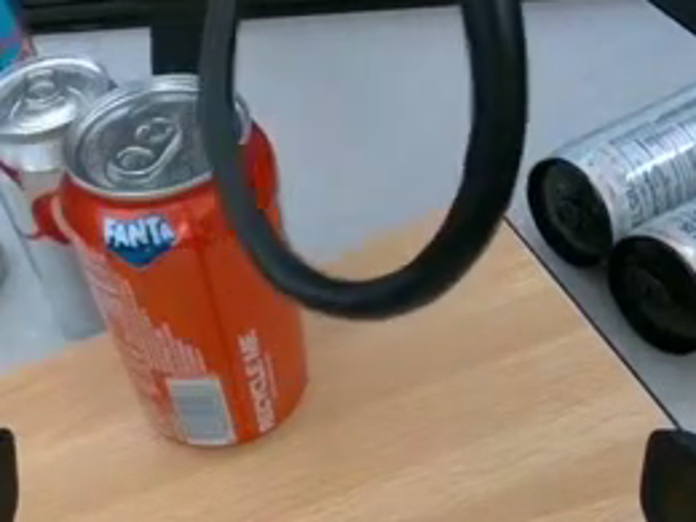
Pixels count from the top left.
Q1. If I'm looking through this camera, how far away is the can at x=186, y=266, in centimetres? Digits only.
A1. 24.2

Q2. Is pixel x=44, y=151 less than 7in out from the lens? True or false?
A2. false

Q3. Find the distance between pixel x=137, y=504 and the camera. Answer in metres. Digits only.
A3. 0.295

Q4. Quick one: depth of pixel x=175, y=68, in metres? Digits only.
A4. 0.287

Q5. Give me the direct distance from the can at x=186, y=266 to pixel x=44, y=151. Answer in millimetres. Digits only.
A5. 120

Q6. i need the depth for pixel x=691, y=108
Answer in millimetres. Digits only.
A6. 417

